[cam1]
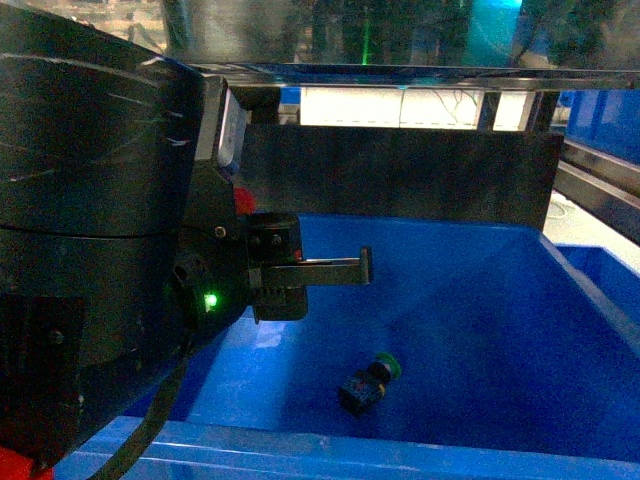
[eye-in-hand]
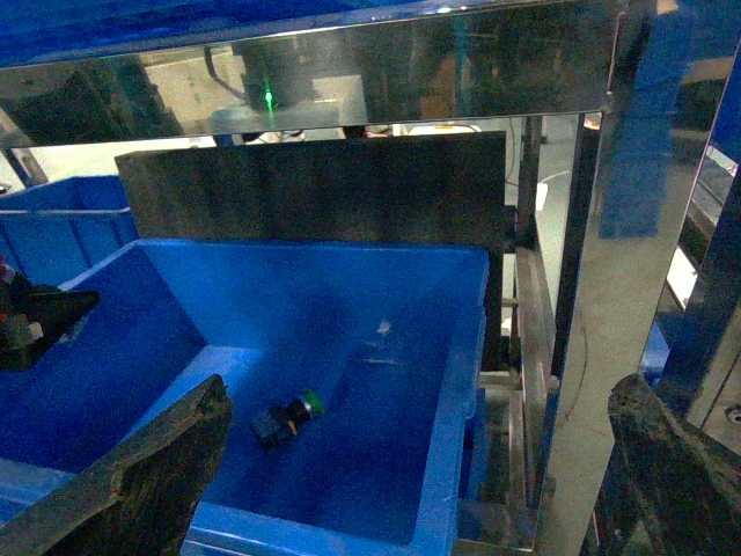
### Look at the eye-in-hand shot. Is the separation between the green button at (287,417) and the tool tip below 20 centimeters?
no

